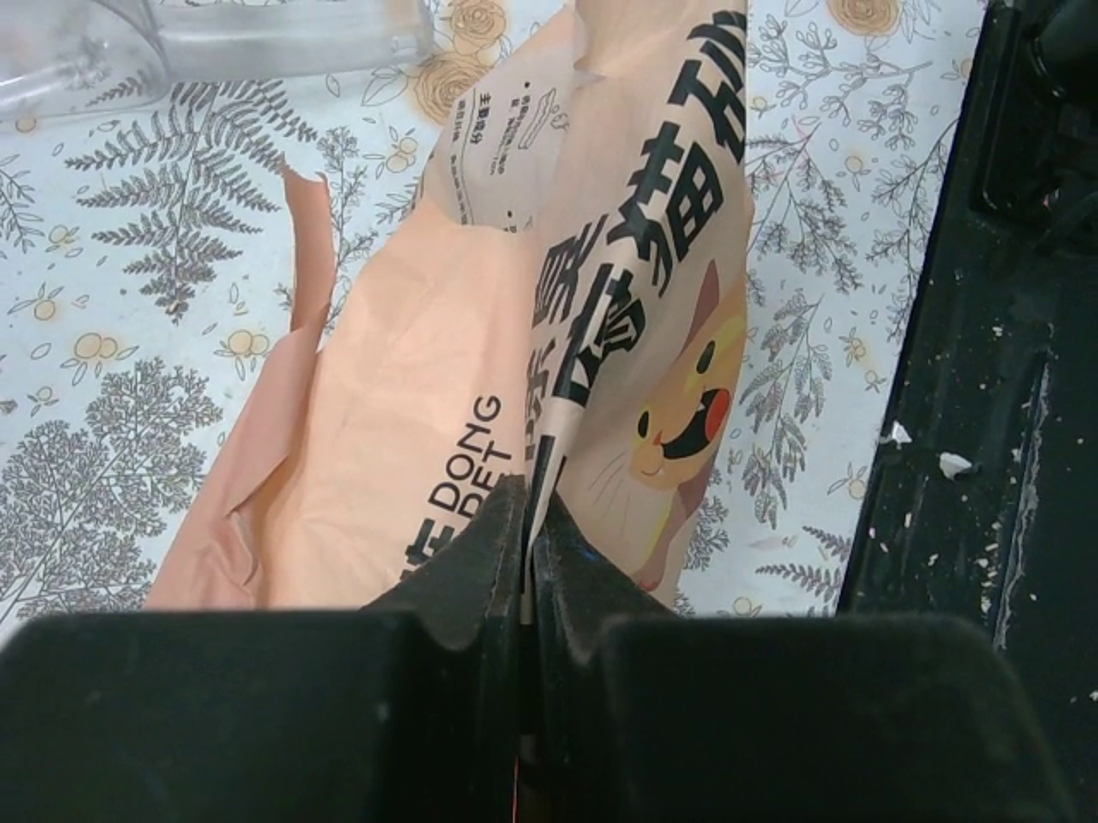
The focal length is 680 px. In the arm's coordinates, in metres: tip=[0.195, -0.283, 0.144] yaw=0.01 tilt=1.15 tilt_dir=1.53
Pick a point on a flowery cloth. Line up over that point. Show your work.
Flowery cloth: at (146, 264)
Where the gripper would land: (529, 499)
Gap right in the image ≈ -0.151 m
Gap up in the image ≈ 0.114 m
Image right, in the arm's axes = (cos(yaw), sin(yaw)) = (cos(0.01), sin(0.01)) = (1.000, 0.010)
Image up, in the arm's axes = (-sin(yaw), cos(yaw)) = (-0.010, 1.000)
Move = gap right * image right + gap up * image up = -0.151 * (1.000, 0.010) + 0.114 * (-0.010, 1.000) = (-0.152, 0.112) m
Goal = tip + move = (0.195, -0.283) + (-0.152, 0.112) = (0.043, -0.171) m
Distance to move = sqrt((-0.152)^2 + 0.112^2) = 0.189 m
Lined up to begin with (within 0.02 m)? 0.189 >= 0.02, so no
